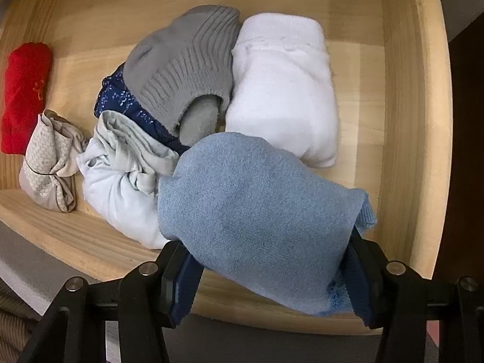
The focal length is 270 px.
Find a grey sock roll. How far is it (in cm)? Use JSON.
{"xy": [199, 121], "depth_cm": 16.6}
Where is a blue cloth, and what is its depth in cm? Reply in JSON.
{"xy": [249, 210], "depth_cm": 9.3}
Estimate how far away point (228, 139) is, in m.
0.10
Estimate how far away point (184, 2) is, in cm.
21.7
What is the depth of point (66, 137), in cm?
19.1
